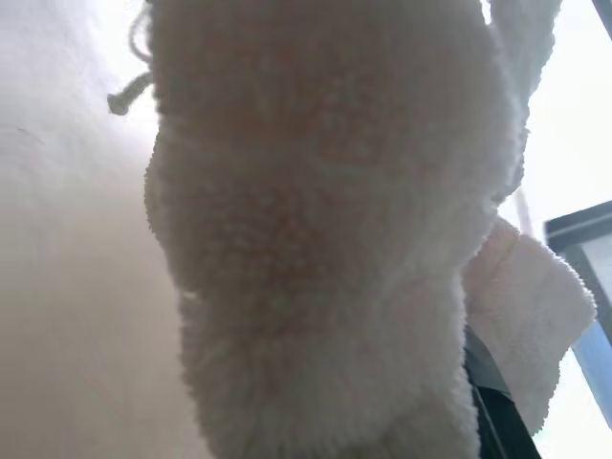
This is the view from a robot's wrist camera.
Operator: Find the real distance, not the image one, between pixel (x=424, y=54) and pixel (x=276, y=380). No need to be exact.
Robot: 48 mm.
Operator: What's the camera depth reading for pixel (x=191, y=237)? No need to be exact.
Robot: 50 mm.
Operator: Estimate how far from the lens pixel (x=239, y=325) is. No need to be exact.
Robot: 52 mm.
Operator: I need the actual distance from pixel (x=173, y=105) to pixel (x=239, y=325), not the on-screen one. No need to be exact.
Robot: 31 mm.
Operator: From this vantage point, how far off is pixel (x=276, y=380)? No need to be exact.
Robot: 51 mm.
